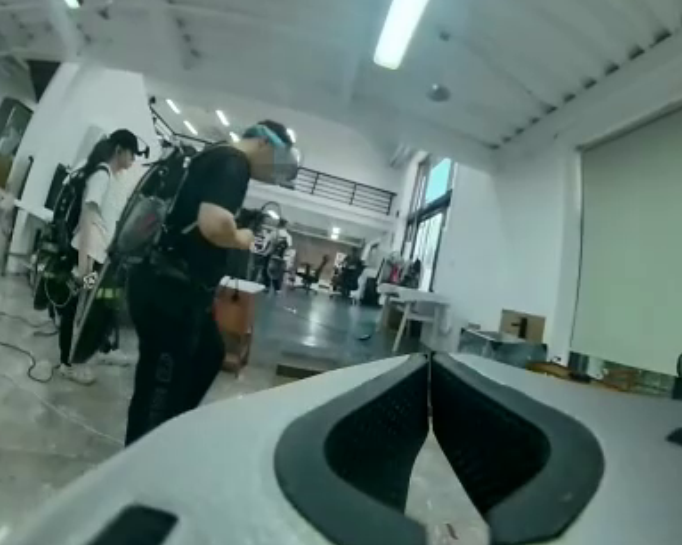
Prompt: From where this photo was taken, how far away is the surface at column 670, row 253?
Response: Its depth is about 34.4 inches.

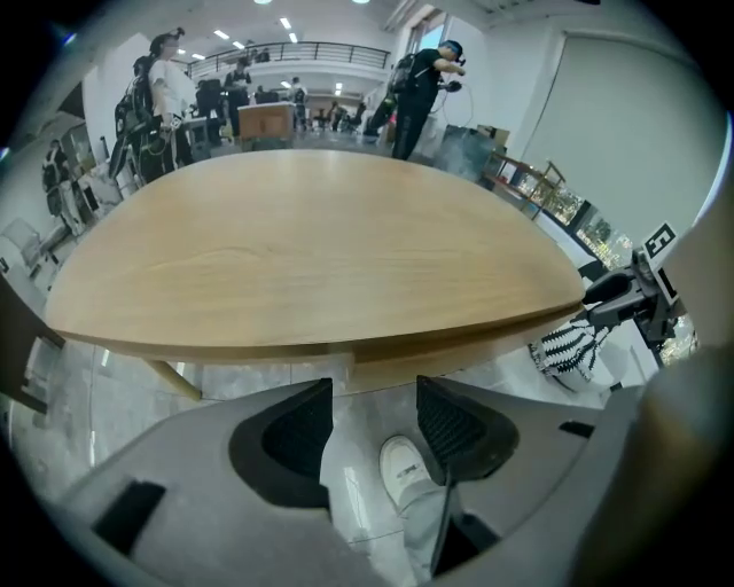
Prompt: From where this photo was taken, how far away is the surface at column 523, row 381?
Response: Its depth is about 20.8 inches.

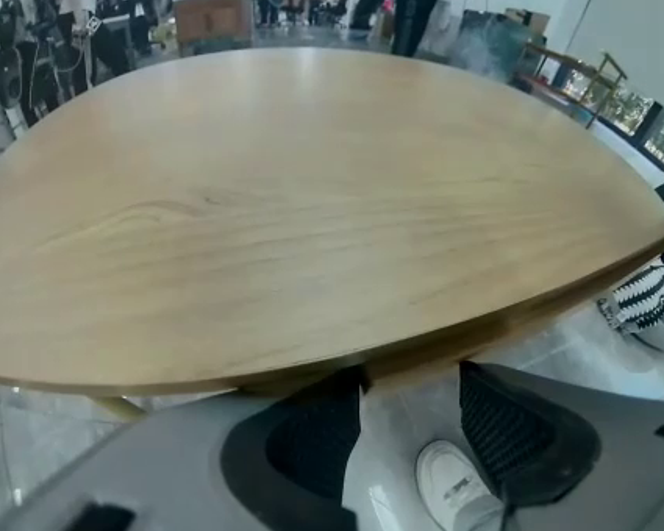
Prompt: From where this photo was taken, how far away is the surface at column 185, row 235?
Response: Its depth is about 3.3 inches.

